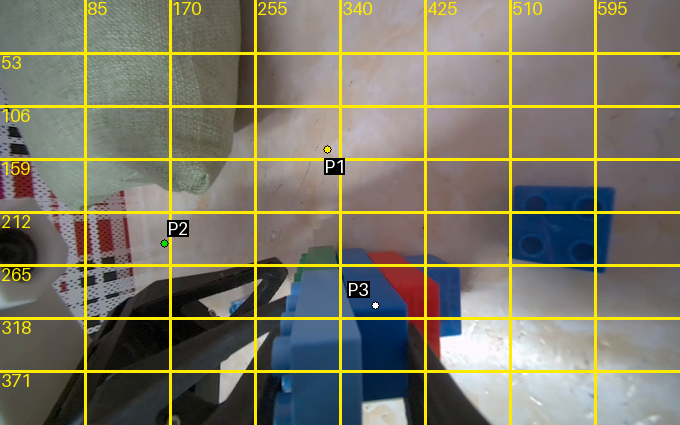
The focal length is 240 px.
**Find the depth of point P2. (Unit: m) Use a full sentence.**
Point P2 appears at a camera distance of 0.409 metres.

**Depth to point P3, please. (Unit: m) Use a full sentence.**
Point P3 is at a depth of 0.083 metres.

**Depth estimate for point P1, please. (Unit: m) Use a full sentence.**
The camera sees point P1 at a depth of 0.192 metres.

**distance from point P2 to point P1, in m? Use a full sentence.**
Taking depth into account, point P2 and point P1 are 0.380 metres apart.

